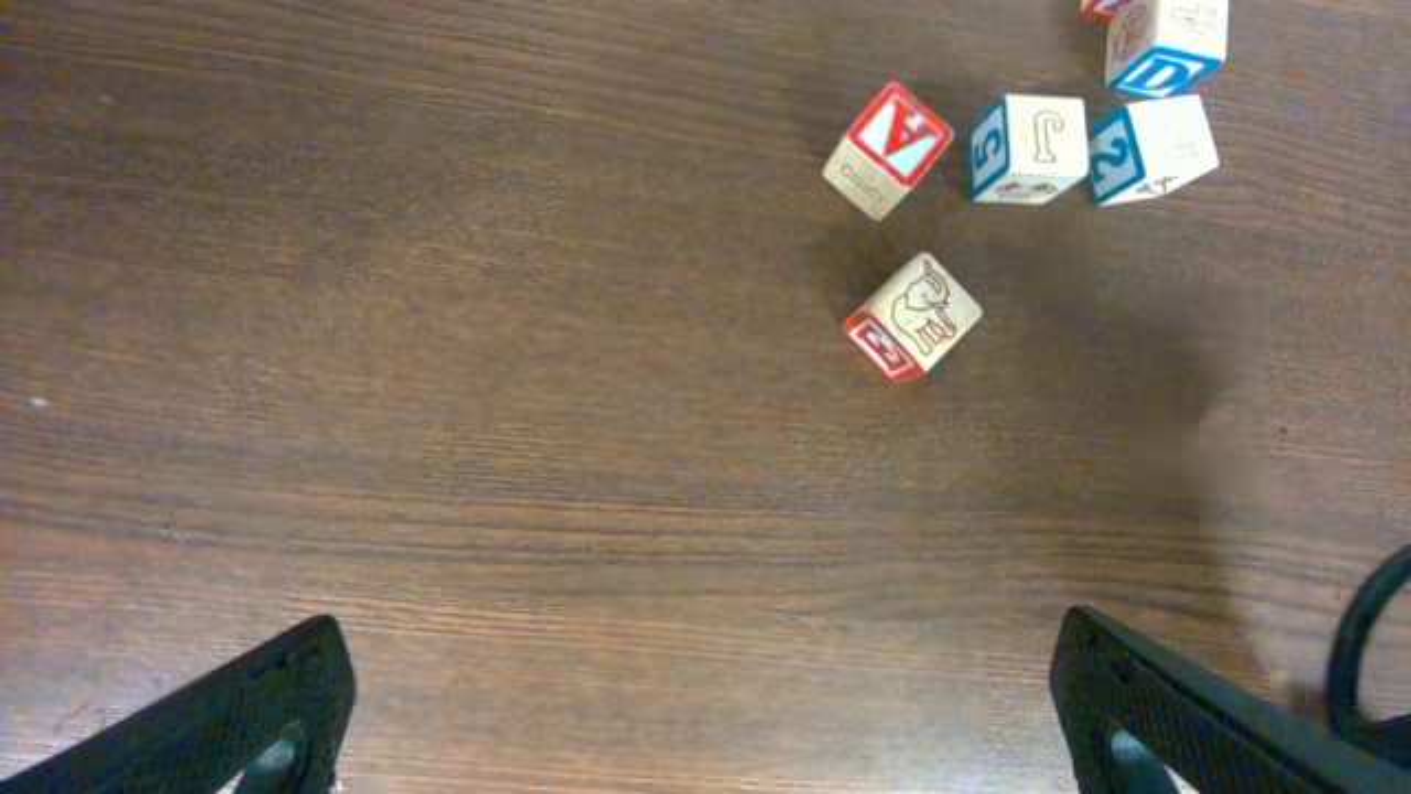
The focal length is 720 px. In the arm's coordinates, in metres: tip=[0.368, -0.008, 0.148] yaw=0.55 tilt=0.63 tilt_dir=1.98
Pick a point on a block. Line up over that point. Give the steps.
Block: at (918, 312)
Going straight down, the gripper lands at: (657, 568)
Gap right in the picture: about 0.085 m
Gap up in the picture: about 0.087 m
Picture right, in the arm's axes = (cos(yaw), sin(yaw)) = (cos(0.55), sin(0.55)) = (0.853, 0.523)
Picture up, in the arm's axes = (-sin(yaw), cos(yaw)) = (-0.523, 0.853)
Move = gap right * picture right + gap up * picture up = 0.085 * (0.853, 0.523) + 0.087 * (-0.523, 0.853) = (0.027, 0.119) m
Goal = tip + move = (0.368, -0.008) + (0.027, 0.119) = (0.395, 0.111) m
Length of the move = sqrt(0.027^2 + 0.119^2) = 0.122 m
Lined up already (within 0.02 m)? 0.122 >= 0.02, so no
